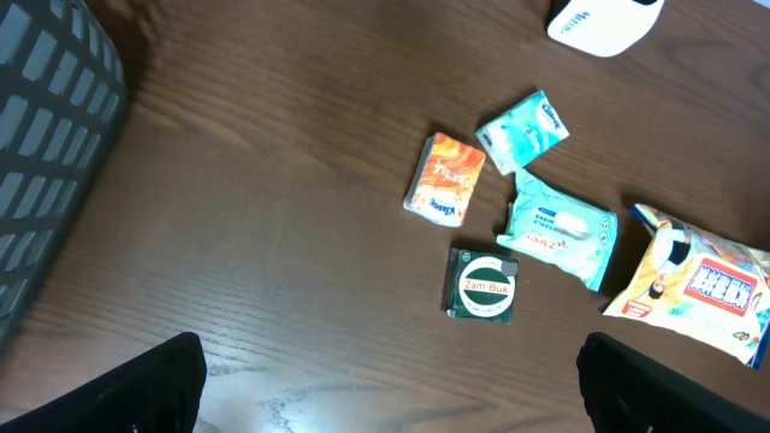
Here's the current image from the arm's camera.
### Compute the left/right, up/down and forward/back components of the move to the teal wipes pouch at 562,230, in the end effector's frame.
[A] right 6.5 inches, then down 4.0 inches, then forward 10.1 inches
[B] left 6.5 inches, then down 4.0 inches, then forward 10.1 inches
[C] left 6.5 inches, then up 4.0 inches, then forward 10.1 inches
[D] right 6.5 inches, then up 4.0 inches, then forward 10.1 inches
[A]

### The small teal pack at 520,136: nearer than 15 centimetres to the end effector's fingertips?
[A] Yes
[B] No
[B]

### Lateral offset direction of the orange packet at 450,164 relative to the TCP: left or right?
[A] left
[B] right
[B]

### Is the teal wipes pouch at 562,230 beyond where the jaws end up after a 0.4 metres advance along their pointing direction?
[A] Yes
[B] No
[B]

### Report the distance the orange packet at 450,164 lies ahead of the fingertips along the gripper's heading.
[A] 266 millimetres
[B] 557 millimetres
[A]

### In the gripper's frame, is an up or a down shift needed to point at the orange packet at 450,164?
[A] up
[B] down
[B]

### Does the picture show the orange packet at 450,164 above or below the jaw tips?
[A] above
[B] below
[A]

